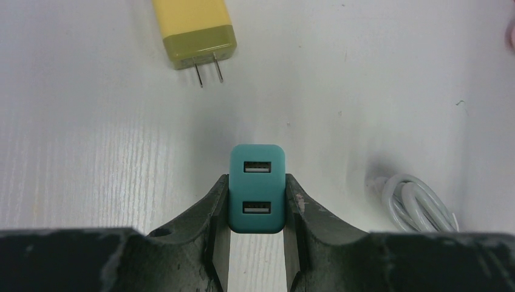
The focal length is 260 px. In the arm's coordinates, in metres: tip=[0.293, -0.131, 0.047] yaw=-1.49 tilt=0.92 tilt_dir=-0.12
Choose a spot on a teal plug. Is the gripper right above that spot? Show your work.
Teal plug: at (258, 160)
Going straight down, the gripper lands at: (258, 179)
Gap right in the image ≈ -0.008 m
Gap up in the image ≈ 0.013 m
Image right, in the arm's axes = (cos(yaw), sin(yaw)) = (cos(-1.49), sin(-1.49)) = (0.081, -0.997)
Image up, in the arm's axes = (-sin(yaw), cos(yaw)) = (0.997, 0.081)
Move = gap right × image right + gap up × image up = -0.008 × (0.081, -0.997) + 0.013 × (0.997, 0.081) = (0.012, 0.009) m
Goal = tip + move = (0.293, -0.131) + (0.012, 0.009) = (0.305, -0.122) m
Distance to move = √(0.012² + 0.009²) = 0.015 m
Lined up (within 0.02 m)? 0.015 < 0.02, so yes
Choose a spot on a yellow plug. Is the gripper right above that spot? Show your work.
Yellow plug: at (195, 25)
Going straight down, the gripper lands at: (258, 179)
Gap right in the image ≈ -0.034 m
Gap up in the image ≈ 0.087 m
Image right, in the arm's axes = (cos(yaw), sin(yaw)) = (cos(-1.49), sin(-1.49)) = (0.081, -0.997)
Image up, in the arm's axes = (-sin(yaw), cos(yaw)) = (0.997, 0.081)
Move = gap right × image right + gap up × image up = -0.034 × (0.081, -0.997) + 0.087 × (0.997, 0.081) = (0.084, 0.041) m
Goal = tip + move = (0.293, -0.131) + (0.084, 0.041) = (0.377, -0.090) m
Distance to move = √(0.084² + 0.041²) = 0.093 m
Lined up (within 0.02 m)? 0.093 ≥ 0.02, so no
